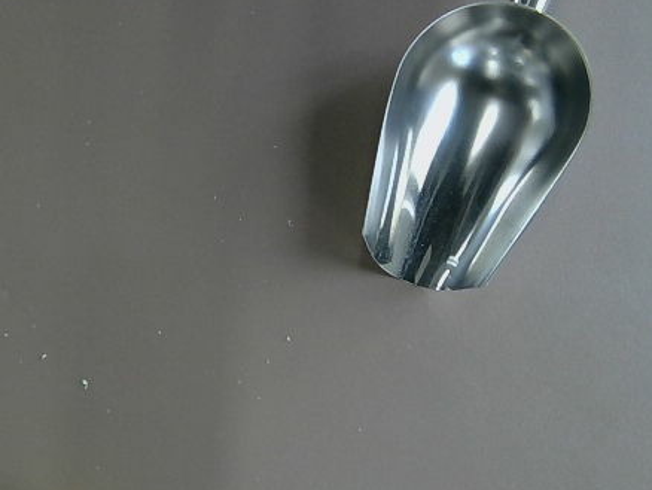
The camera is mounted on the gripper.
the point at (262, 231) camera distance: 14.8 inches
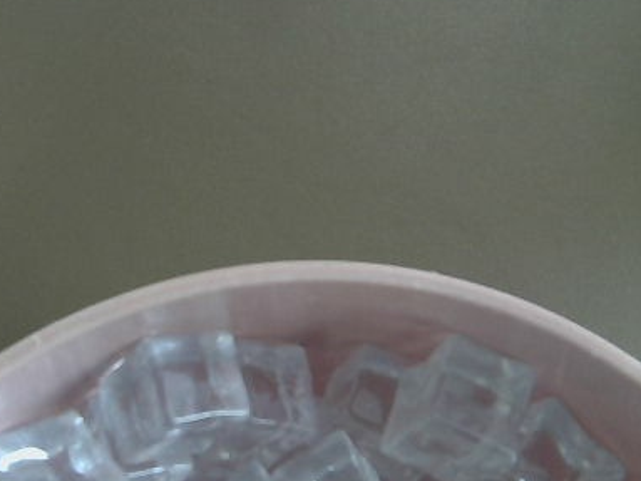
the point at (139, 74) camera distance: 9.4 inches
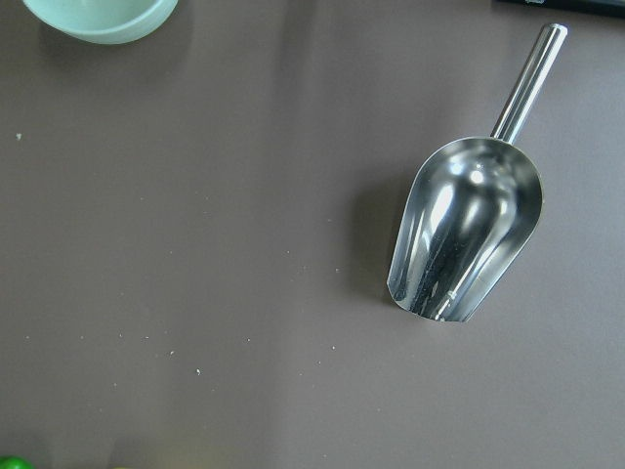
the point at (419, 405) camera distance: 14.4 inches
